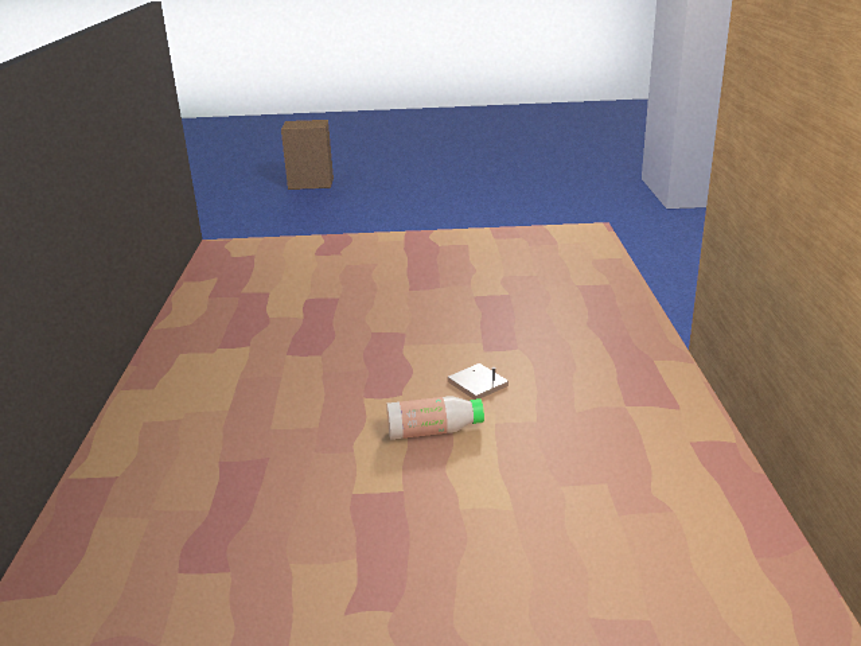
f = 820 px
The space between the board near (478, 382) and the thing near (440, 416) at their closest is 1.8 in.
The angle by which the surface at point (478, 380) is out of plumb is 90 deg.
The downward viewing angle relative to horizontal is 27 deg.
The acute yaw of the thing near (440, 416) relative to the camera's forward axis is 82 deg.
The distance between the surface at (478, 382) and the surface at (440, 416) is 5.1 in.
